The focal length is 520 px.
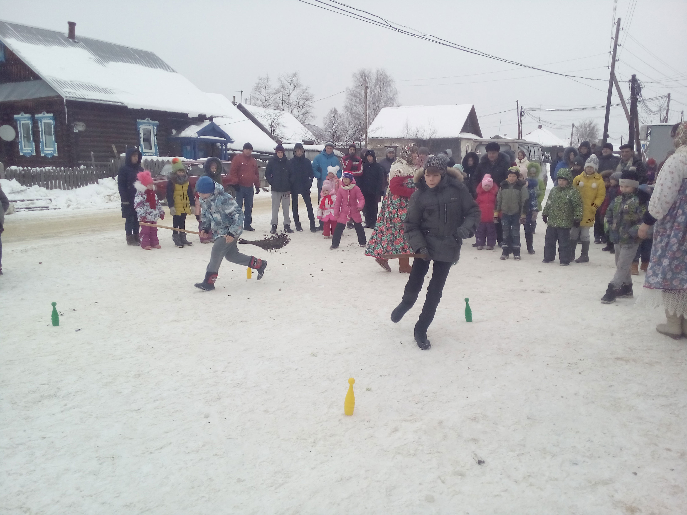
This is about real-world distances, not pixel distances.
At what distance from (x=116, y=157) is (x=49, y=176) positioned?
719 cm

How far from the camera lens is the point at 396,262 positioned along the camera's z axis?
9062 millimetres

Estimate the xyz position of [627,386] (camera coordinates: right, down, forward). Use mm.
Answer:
(2148, 974, 3947)

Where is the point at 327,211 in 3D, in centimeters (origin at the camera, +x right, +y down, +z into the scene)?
(-34, -98, 1113)

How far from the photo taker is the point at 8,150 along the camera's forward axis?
94.9ft

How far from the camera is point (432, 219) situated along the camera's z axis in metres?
4.64

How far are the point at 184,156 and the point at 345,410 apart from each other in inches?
1217

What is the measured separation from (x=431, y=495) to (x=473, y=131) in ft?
172

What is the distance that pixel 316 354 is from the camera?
15.5 feet

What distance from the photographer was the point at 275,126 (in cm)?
5372

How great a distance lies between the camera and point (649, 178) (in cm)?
892

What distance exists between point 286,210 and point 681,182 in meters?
8.65

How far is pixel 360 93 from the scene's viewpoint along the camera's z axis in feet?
218

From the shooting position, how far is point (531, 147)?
2094 cm

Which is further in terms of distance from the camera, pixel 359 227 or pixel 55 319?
pixel 359 227

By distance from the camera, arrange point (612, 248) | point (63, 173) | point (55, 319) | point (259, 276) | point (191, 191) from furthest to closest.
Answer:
1. point (63, 173)
2. point (191, 191)
3. point (612, 248)
4. point (259, 276)
5. point (55, 319)

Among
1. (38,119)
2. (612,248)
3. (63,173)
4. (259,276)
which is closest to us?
(259,276)

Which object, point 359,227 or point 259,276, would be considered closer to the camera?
point 259,276

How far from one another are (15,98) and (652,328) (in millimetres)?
30405

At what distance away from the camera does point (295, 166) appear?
11.8 m

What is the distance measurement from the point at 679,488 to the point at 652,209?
2.58 meters

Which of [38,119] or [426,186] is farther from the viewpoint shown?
[38,119]

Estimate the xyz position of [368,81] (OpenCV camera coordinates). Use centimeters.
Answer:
(317, -2274, 6738)
